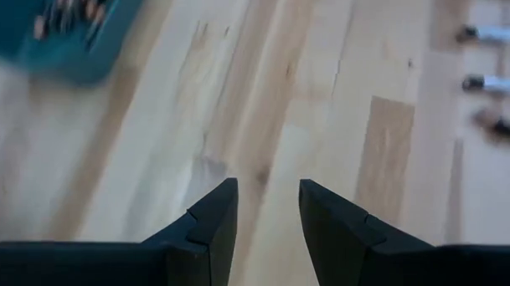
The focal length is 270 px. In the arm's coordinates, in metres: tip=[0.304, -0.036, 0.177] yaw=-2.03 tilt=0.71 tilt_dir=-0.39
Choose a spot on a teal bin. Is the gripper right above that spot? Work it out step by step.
Teal bin: pixel (59, 57)
Spot straight below the gripper: (265, 226)
Gap right in the image ≈ -0.183 m
Gap up in the image ≈ 0.143 m
Image right, in the arm's axes = (cos(yaw), sin(yaw)) = (cos(-2.03), sin(-2.03)) = (-0.443, -0.896)
Image up, in the arm's axes = (-sin(yaw), cos(yaw)) = (0.896, -0.443)
Move = gap right × image right + gap up × image up = -0.183 × (-0.443, -0.896) + 0.143 × (0.896, -0.443) = (0.209, 0.101) m
New position = tip + move = (0.304, -0.036) + (0.209, 0.101) = (0.513, 0.065) m
Distance to move = √(0.209² + 0.101²) = 0.232 m
Lined up (within 0.02 m)? 0.232 ≥ 0.02, so no
